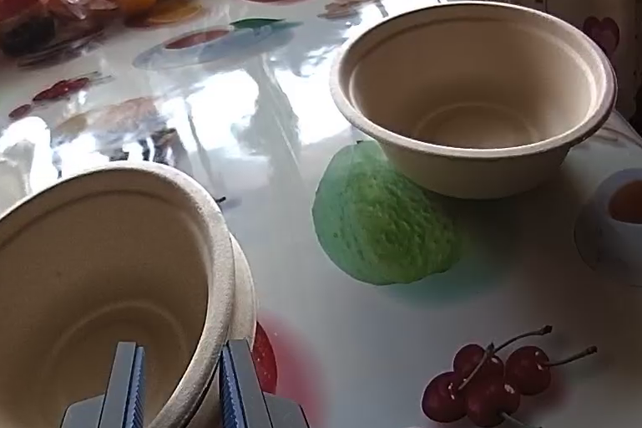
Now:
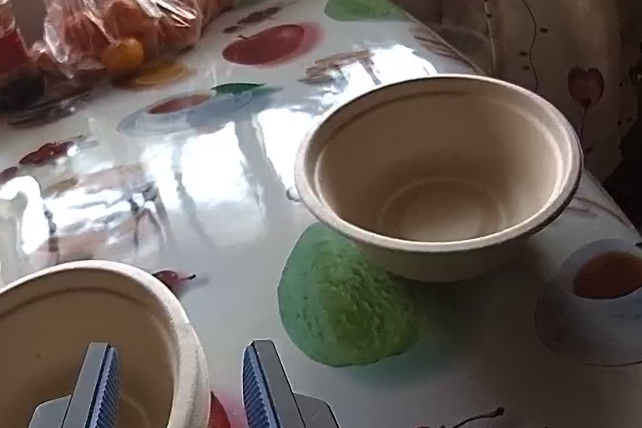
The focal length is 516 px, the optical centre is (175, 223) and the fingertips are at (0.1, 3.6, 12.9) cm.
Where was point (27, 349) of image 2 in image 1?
[46, 266]
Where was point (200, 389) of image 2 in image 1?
[241, 295]
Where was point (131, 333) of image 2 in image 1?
[163, 244]
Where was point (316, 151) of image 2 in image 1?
[350, 68]
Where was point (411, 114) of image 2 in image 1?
[442, 39]
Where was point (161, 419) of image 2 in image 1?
[198, 335]
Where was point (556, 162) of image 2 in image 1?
[589, 85]
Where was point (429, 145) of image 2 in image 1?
[459, 69]
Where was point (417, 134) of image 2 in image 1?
[447, 58]
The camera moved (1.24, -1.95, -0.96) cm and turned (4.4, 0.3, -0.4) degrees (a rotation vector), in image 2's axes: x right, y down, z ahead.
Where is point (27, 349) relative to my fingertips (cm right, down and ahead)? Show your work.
Same point in image 1: (46, 266)
Lens distortion: too large to triangulate
Depth by eye: about 21.4 cm
Right of the camera: about -6.4 cm
Down from the camera: about 5.5 cm
From the fingertips = (right, down, depth) - fingertips = (-6.4, 5.5, 21.4) - (0.1, 3.6, 12.9) = (-6.5, 1.9, 8.5) cm
Between the fingers? no
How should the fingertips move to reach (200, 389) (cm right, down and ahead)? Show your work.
Same point in image 1: (241, 295)
Lens distortion: too large to triangulate
Depth by eye: about 14.6 cm
Right of the camera: about 0.8 cm
Down from the camera: about 4.9 cm
From the fingertips = (right, down, depth) - fingertips = (0.8, 4.9, 14.6) - (0.1, 3.6, 12.9) = (0.7, 1.3, 1.7) cm
Between the fingers? maybe
